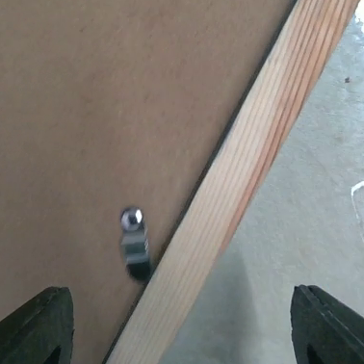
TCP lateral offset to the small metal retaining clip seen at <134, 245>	Left by 1.6 cm
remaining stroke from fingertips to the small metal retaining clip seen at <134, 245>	3.4 cm
